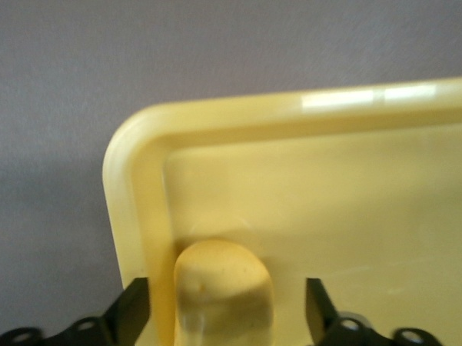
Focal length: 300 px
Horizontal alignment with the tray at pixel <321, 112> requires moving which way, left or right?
right
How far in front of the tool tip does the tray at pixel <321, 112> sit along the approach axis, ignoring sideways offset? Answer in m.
0.008 m
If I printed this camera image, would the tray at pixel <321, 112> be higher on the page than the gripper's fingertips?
yes
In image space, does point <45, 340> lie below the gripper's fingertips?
yes
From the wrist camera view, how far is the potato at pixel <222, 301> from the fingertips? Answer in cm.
0.3 cm
